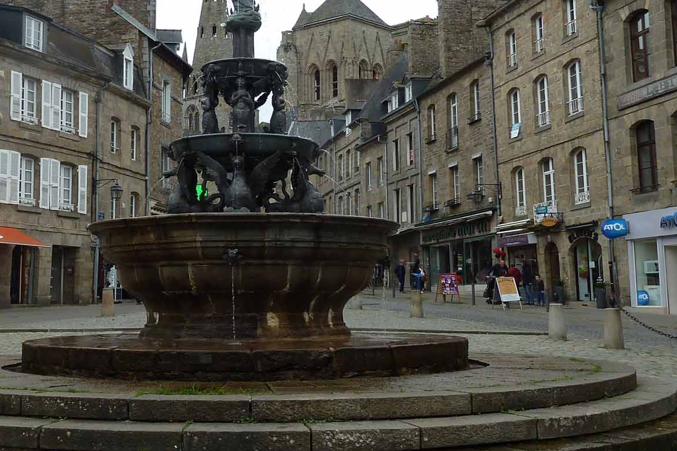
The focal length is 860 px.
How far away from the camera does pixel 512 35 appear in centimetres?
3151

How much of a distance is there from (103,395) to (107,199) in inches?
1082

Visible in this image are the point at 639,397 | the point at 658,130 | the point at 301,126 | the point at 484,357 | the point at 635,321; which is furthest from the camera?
the point at 301,126

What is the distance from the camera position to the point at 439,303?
3172 centimetres

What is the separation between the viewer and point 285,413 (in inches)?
218

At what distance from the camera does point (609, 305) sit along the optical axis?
83.0ft

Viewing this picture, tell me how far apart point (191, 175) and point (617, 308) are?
785 centimetres

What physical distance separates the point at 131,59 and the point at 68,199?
25.7 ft

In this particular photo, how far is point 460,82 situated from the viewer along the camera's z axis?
35.2 metres

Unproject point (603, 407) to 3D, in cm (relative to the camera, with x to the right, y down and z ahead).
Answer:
(185, 128, 639)

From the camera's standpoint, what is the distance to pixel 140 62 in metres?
36.0

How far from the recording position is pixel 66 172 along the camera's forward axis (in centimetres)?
2987

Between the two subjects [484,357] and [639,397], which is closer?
[639,397]

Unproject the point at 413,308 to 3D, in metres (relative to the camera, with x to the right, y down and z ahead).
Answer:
(1.86, 2.09, 22.24)

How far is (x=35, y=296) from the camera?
1110 inches

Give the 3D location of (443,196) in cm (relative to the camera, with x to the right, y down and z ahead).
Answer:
(441, -126, 3750)

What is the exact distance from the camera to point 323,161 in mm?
60012

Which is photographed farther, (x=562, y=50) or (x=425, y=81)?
(x=425, y=81)

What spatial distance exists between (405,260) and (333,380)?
36.6m

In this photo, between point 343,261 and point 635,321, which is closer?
point 343,261

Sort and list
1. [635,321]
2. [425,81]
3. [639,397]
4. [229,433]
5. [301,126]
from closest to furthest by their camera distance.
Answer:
[229,433], [639,397], [635,321], [425,81], [301,126]

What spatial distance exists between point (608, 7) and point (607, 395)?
21590mm

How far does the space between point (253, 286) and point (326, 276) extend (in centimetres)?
71
